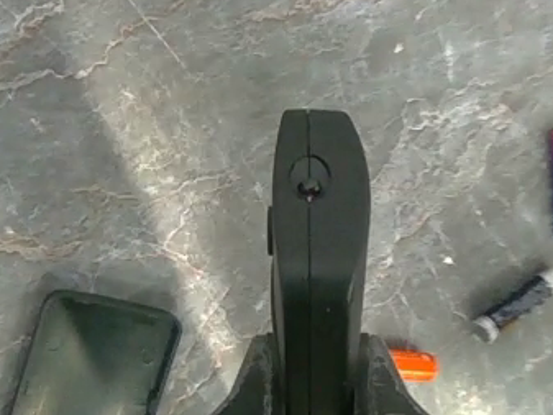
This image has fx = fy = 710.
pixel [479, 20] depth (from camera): 23.3 cm
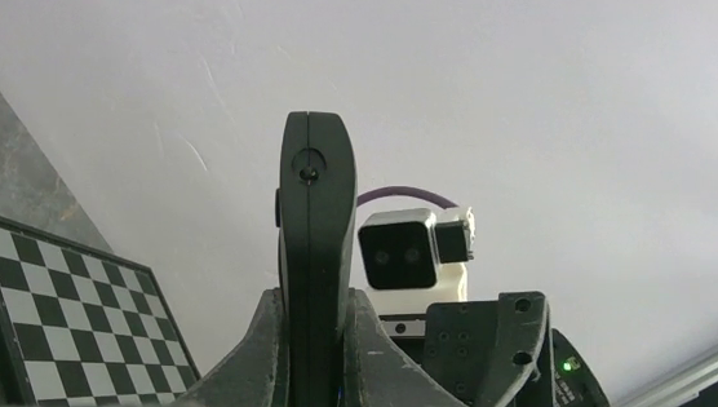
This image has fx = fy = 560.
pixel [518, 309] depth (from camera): 26.4 cm
